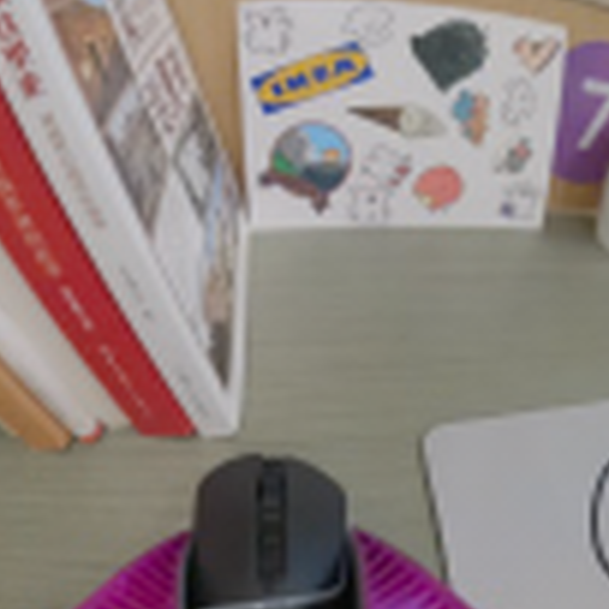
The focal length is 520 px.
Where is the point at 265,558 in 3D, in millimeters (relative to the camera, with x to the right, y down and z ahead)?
(-9, 63, 119)

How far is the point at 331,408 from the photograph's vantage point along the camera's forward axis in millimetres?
240

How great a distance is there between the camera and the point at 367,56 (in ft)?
0.913

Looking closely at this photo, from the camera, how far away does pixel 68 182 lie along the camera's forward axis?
13.3 centimetres

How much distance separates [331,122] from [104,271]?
0.191m

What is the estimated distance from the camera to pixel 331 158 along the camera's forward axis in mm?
313

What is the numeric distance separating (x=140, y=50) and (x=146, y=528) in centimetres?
19.7

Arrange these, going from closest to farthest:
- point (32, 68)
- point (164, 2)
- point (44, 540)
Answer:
point (32, 68) → point (44, 540) → point (164, 2)

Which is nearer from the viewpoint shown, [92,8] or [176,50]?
[92,8]

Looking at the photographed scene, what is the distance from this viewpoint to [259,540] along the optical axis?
12.4 cm

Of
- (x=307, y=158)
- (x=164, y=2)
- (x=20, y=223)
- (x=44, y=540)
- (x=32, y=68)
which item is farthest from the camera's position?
(x=307, y=158)

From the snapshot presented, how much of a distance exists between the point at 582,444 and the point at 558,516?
0.043 meters

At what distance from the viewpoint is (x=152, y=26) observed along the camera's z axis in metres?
0.212

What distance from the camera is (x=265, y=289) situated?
0.977ft

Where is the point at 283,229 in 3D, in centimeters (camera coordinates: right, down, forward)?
(-1.3, -4.9, 33.7)

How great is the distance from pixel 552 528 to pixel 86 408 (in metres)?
0.210

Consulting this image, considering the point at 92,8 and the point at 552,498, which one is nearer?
the point at 92,8

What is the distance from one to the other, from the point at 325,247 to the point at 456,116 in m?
0.119

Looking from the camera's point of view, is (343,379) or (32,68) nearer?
(32,68)

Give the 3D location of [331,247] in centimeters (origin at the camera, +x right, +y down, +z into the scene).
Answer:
(1.7, -3.6, 32.6)

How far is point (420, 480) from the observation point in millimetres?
213

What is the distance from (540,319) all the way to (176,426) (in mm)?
210

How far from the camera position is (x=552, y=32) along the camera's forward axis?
0.889ft
